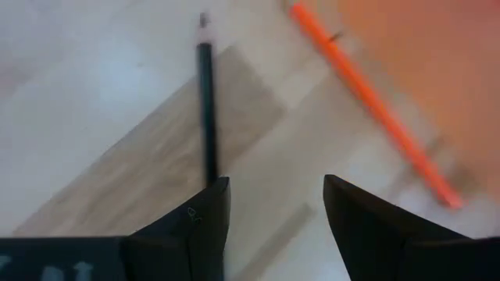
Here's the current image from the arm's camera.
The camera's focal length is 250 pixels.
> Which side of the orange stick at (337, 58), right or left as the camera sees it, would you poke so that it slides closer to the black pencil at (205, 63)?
right
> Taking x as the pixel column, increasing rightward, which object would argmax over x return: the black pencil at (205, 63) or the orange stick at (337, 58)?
the orange stick
